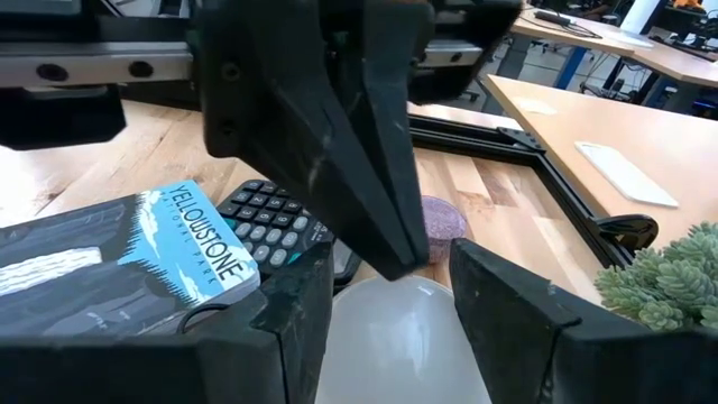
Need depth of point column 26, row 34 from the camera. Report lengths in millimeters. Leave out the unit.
93
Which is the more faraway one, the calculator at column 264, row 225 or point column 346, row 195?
calculator at column 264, row 225
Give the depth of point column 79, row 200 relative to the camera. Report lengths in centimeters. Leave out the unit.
28.1
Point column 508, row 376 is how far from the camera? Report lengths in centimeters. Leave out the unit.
7.4
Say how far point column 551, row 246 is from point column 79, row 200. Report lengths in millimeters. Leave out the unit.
404
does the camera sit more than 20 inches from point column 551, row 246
No.
